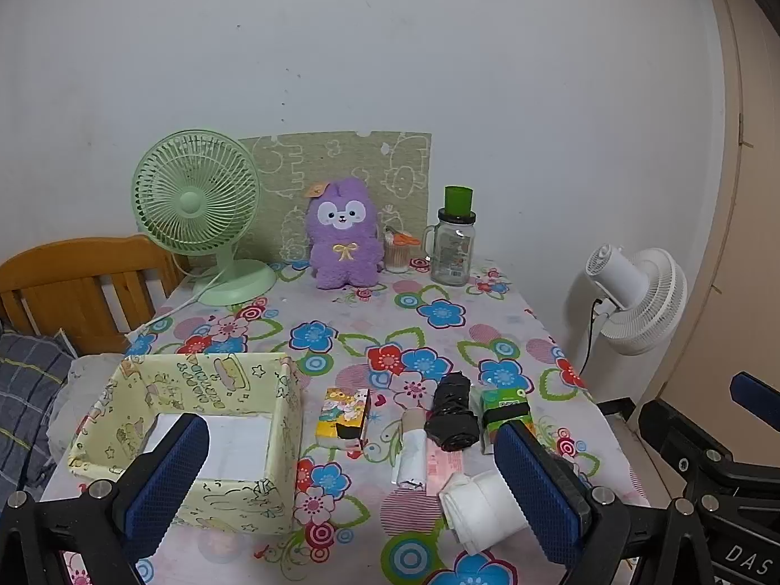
Input: Quick check: width of the purple plush rabbit located at <340, 221>?
Output: approximately 13.2 cm
Input: Any idea how far the purple plush rabbit located at <340, 221> is from the pale yellow cartoon-print fabric box located at <250, 383>?
Output: approximately 39.1 cm
Input: Please tell me whether the purple plush rabbit located at <340, 221> or the pale yellow cartoon-print fabric box located at <250, 383> is farther from the camera.
Output: the purple plush rabbit
